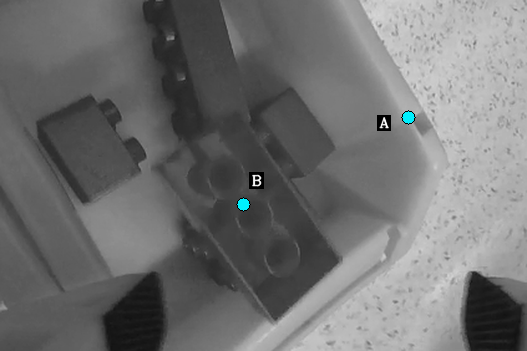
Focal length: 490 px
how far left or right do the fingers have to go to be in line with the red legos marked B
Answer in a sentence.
The side offset from the fingertips to the red legos marked B works out to 2.4 cm left.
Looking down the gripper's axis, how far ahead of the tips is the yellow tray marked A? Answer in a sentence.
Only counting the approach direction, the yellow tray marked A is forward of the fingertip plane by 8.2 cm.
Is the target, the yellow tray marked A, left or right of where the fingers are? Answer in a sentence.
From the hand's current position, the yellow tray marked A is to the right.
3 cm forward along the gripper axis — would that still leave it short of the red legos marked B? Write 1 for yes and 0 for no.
1
